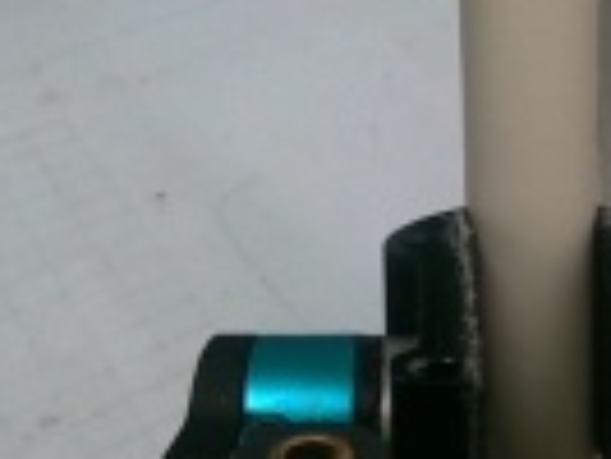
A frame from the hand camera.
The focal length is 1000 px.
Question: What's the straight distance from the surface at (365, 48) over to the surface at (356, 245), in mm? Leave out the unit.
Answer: 180

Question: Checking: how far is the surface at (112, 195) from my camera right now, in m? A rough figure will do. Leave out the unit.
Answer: 0.53

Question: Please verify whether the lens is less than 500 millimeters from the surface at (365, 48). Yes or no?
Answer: no

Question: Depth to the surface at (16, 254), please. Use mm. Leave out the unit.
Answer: 506

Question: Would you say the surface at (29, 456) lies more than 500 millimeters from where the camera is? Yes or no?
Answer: no

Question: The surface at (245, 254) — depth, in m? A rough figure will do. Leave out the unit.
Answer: 0.49

